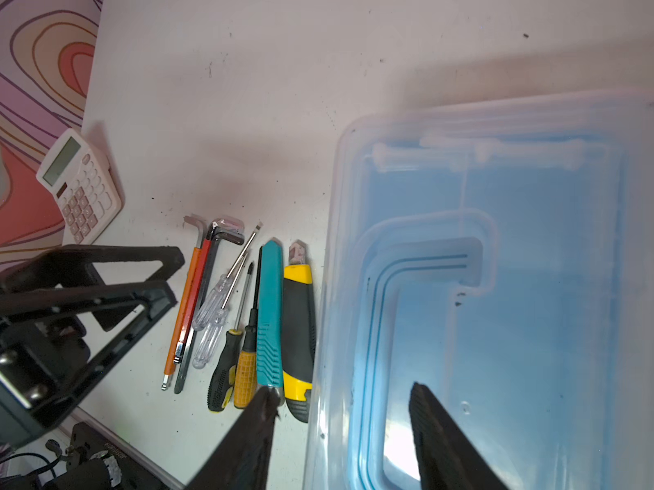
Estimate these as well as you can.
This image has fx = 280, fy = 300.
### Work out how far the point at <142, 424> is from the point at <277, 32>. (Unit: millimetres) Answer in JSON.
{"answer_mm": 511}

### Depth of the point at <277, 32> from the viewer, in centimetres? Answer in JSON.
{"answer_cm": 33.7}

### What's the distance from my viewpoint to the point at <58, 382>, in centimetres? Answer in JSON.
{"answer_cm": 14.5}

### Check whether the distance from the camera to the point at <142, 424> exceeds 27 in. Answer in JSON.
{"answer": false}

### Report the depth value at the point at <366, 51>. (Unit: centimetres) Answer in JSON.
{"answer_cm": 28.3}

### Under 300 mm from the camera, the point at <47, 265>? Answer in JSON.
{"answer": true}

